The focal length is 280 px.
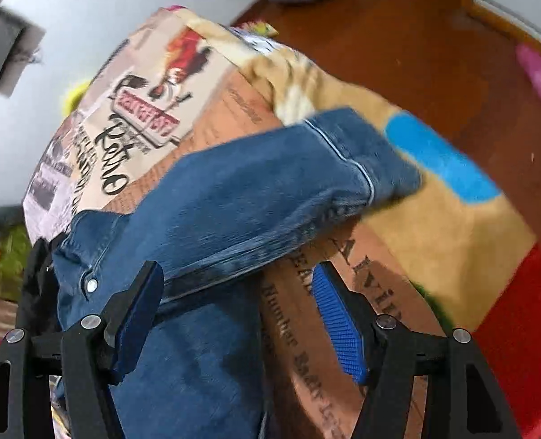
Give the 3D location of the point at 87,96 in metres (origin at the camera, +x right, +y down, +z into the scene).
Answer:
(-0.445, -0.301, 0.524)

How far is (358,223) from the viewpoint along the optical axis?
0.168 metres

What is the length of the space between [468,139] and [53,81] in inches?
68.00

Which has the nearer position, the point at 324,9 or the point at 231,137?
the point at 231,137

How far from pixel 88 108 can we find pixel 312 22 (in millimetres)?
976

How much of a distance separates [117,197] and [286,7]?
1.288 m

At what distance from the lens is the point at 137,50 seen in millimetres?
495

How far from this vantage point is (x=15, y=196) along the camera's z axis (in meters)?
1.241

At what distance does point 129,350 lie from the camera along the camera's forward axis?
6.9 centimetres

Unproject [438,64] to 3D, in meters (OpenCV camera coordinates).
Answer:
(0.555, -0.466, 0.660)

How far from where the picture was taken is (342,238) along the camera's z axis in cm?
16.8

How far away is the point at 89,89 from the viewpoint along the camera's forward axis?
52.5cm

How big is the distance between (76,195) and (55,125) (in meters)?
1.161

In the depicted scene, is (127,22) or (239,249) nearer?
(239,249)

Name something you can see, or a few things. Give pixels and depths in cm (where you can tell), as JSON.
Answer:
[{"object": "printed bedspread", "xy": [163, 90], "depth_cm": 43.6}, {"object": "denim jacket", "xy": [199, 216]}]

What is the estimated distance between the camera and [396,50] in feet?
2.465

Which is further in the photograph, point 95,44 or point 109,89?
point 95,44

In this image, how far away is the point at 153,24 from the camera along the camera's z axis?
49.8cm
